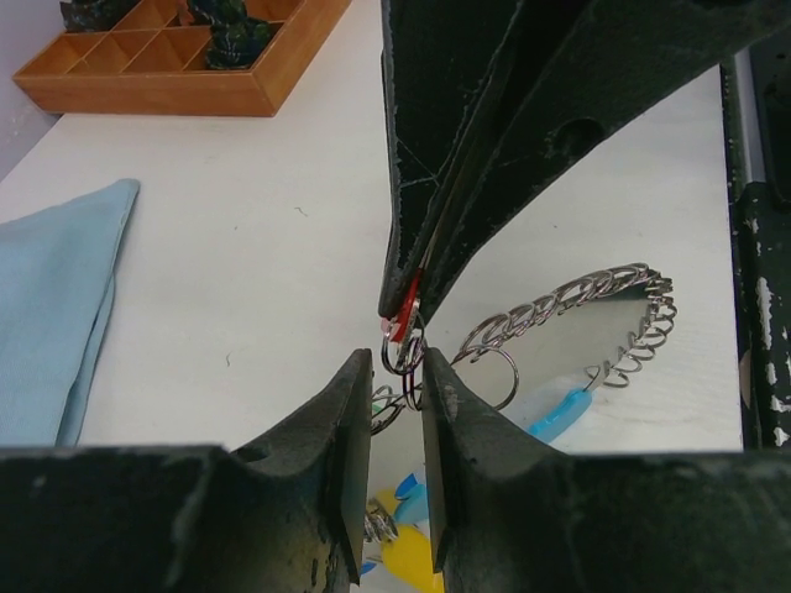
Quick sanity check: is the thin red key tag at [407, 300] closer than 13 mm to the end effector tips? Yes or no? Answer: No
